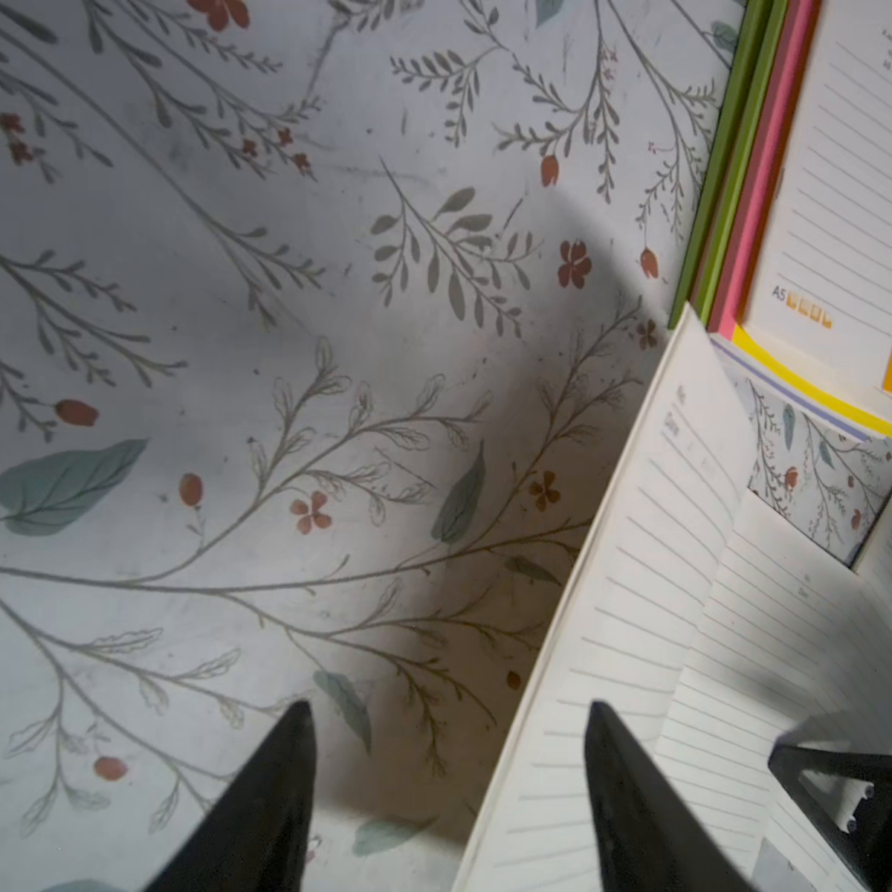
Fingertips: closer than 50 centimeters to the notebook at 739,645? Yes or no?
yes
